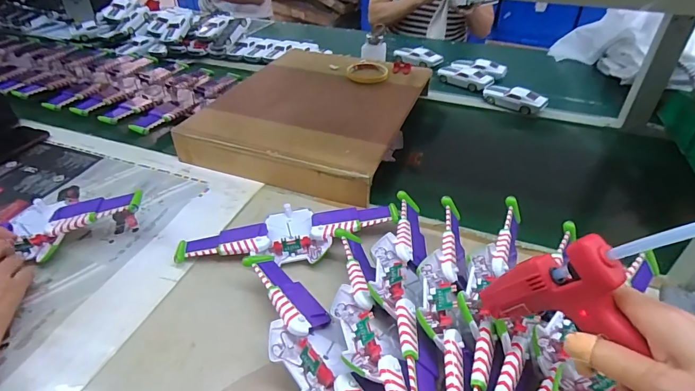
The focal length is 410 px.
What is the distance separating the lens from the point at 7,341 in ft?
1.451

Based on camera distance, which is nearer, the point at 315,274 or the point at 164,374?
the point at 164,374

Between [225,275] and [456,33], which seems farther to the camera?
[456,33]

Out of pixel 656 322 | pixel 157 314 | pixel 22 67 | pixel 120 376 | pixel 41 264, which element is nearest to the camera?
pixel 656 322

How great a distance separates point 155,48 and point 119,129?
45.4 cm

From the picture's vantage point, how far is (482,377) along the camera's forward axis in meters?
0.349

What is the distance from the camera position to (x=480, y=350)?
361 millimetres

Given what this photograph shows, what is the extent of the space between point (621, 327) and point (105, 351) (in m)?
0.481

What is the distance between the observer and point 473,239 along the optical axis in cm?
56.0

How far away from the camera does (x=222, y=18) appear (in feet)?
3.927

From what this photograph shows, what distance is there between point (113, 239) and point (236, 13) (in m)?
1.441

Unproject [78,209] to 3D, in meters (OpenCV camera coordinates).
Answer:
(-0.374, 0.019, 0.564)

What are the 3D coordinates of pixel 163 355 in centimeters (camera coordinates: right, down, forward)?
(-19.8, 17.1, 43.5)

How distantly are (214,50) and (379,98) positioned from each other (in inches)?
23.88

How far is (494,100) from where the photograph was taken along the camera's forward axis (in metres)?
0.895

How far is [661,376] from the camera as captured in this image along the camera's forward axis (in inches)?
9.15

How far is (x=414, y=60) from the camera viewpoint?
1.071 m

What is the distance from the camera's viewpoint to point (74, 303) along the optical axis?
1.596ft

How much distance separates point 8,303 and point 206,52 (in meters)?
0.849

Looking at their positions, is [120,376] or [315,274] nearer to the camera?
[120,376]

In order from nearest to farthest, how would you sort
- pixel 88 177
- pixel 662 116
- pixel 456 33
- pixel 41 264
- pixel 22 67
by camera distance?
pixel 41 264, pixel 88 177, pixel 662 116, pixel 22 67, pixel 456 33

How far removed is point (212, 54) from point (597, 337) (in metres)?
1.121

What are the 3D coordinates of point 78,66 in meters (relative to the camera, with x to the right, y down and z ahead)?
(-0.687, -0.330, 1.034)
